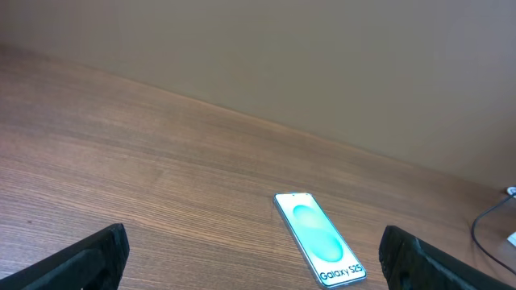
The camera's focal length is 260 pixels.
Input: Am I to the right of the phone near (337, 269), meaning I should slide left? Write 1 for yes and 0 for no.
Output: 0
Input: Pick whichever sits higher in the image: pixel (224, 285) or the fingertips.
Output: The fingertips are higher in the image.
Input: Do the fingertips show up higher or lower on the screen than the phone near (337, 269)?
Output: In the image, the fingertips appear higher than the phone near (337, 269).
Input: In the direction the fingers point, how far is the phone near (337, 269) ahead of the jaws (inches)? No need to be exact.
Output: I'd say 6 inches.
